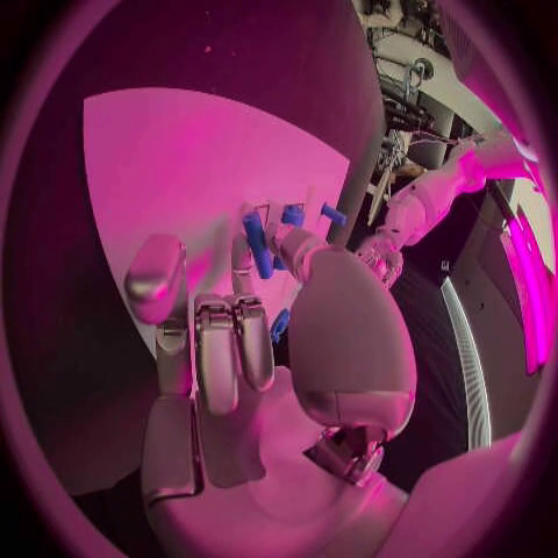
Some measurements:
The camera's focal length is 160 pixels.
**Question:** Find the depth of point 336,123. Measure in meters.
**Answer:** 0.187 meters.

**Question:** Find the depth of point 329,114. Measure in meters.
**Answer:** 0.164 meters.

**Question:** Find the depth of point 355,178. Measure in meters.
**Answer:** 0.372 meters.

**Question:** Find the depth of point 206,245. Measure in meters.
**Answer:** 0.121 meters.

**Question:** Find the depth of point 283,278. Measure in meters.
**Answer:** 0.274 meters.

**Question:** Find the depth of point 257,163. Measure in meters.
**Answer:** 0.123 meters.

